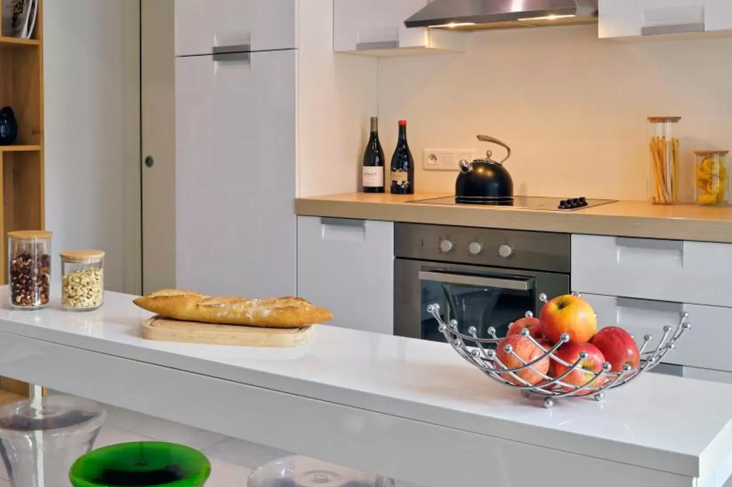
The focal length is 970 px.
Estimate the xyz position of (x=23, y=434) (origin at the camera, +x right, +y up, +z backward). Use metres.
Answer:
(-0.85, -0.48, -2.35)

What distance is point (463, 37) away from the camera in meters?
3.84

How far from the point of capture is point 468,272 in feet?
10.8

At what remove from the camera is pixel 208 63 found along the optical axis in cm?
386

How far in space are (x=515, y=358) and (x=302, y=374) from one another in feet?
1.30

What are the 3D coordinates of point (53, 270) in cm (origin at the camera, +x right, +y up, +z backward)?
(-133, -12, -403)

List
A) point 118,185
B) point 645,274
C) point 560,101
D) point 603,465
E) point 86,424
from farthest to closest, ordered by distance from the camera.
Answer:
point 118,185
point 560,101
point 645,274
point 86,424
point 603,465

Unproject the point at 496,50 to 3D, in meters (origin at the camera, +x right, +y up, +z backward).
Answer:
(0.50, 0.75, -3.84)

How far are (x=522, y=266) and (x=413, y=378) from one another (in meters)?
1.57

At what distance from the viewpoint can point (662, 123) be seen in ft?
11.3

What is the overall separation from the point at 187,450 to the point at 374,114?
88.6 inches

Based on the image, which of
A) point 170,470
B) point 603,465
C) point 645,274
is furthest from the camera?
point 645,274

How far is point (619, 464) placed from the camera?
4.49ft

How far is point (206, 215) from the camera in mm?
3905

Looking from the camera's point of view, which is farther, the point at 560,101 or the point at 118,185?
the point at 118,185

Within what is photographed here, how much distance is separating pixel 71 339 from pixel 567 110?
229 cm

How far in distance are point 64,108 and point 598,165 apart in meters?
2.44

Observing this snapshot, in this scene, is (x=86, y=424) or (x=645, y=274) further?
(x=645, y=274)

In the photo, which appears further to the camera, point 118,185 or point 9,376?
point 118,185

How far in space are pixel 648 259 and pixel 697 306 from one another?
7.3 inches

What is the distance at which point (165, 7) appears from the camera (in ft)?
15.6

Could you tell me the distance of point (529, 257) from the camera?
3.18 metres

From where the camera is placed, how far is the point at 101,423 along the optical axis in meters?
2.48
